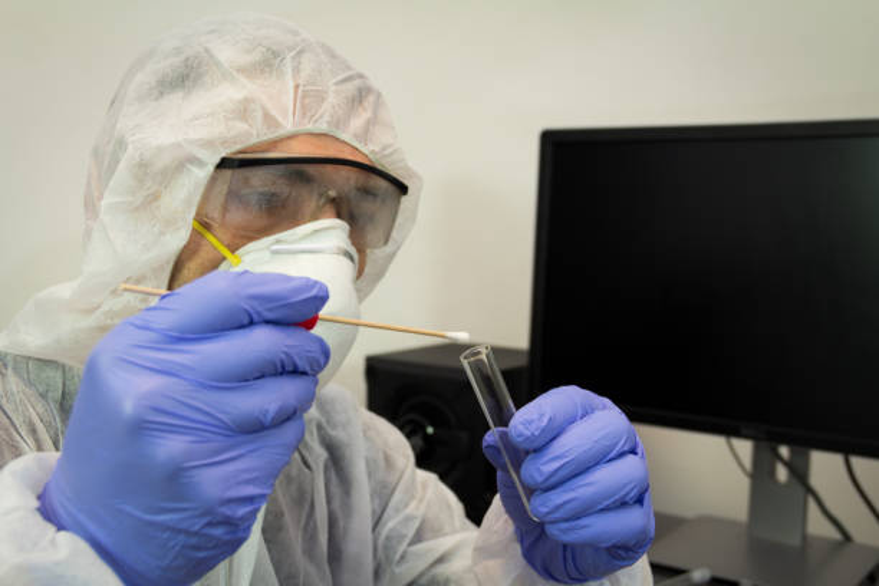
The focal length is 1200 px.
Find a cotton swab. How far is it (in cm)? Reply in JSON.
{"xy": [332, 318], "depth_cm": 57.4}
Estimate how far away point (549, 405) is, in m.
0.635
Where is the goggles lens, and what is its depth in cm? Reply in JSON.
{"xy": [302, 197], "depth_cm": 66.9}
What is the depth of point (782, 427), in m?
0.800
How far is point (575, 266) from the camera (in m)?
0.867
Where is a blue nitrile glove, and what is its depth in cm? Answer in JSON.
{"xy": [576, 486], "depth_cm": 62.5}
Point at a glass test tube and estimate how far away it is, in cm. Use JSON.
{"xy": [496, 410], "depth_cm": 63.3}
